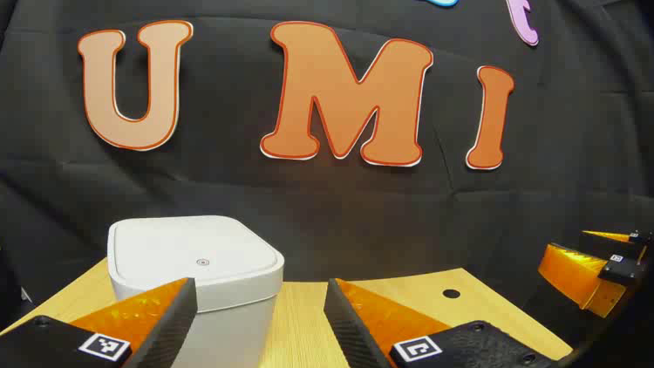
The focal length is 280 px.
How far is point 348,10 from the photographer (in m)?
0.377

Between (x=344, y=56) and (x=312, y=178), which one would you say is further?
(x=312, y=178)

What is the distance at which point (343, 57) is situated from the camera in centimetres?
39.7

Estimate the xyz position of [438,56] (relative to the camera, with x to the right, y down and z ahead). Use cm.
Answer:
(22.0, -25.0, 43.8)

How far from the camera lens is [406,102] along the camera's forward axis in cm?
44.7

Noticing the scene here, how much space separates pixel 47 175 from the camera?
1.133 ft

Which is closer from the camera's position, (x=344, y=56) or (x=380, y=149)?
(x=344, y=56)

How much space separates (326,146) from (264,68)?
17.0 centimetres

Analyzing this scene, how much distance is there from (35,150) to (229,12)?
0.488 meters

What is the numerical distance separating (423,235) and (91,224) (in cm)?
70.9

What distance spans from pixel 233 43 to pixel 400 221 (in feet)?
1.554

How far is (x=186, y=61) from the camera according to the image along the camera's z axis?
348mm

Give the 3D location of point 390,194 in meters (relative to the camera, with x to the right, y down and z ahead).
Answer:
(0.118, 0.023, 0.512)

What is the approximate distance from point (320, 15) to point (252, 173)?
315mm

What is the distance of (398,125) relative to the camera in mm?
459

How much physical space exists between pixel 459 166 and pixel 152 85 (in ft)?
1.941

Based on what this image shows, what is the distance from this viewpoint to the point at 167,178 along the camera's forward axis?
0.414m

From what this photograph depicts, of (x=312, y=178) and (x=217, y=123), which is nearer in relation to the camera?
(x=217, y=123)

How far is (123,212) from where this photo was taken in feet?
1.436

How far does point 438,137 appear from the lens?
0.493m

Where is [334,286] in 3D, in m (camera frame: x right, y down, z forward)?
(0.006, 0.060, 0.136)
